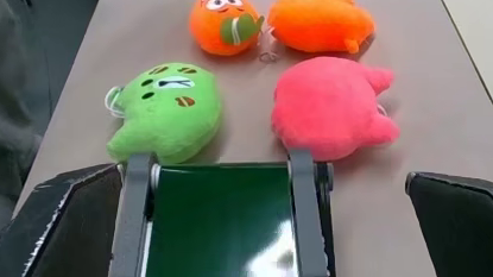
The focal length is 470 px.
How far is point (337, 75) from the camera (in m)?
0.356
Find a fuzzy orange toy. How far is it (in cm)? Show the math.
Position in the image: (314, 19)
Opposite edges: (268, 17), (373, 20)
Apparent span = √((373 − 268)² + (20 − 17)²) = 105 px
Physical span ≈ 10.0 cm
Distance from the camera = focal length × physical span / apparent span = 470 × 10.0 / 105 = 44.8 cm
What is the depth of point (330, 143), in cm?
33.2
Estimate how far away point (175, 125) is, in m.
0.344
